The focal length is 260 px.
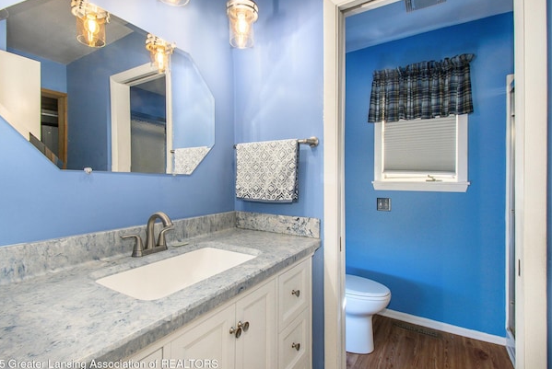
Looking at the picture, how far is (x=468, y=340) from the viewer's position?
2.03 meters

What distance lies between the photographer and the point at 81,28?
966 millimetres

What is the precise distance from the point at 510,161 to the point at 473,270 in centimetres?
85

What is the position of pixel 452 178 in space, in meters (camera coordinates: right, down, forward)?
(1.42, -0.05, 2.15)

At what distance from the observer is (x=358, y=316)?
1887mm

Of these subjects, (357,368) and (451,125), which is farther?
(451,125)

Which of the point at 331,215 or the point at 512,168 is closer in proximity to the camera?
the point at 331,215

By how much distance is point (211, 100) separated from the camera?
1.51 meters

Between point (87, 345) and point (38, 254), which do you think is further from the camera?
point (38, 254)

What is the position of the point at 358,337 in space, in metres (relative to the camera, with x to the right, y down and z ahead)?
(0.59, 1.09, 1.89)

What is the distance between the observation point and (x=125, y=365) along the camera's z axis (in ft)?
1.72

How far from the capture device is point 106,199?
103 cm

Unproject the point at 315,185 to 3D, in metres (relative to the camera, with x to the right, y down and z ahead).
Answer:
(0.20, 0.00, 1.37)

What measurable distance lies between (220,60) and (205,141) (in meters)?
0.51

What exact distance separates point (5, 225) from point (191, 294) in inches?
24.2

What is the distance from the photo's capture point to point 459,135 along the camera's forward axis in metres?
2.09

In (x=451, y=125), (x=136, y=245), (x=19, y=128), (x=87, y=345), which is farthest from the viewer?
(x=451, y=125)

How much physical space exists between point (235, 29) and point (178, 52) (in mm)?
308

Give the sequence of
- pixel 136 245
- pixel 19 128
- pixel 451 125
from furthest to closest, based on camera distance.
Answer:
pixel 451 125
pixel 136 245
pixel 19 128

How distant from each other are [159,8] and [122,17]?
0.21 m

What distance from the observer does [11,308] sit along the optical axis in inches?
24.5

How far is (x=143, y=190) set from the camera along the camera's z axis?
116 centimetres

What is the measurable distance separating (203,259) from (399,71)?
7.04 ft
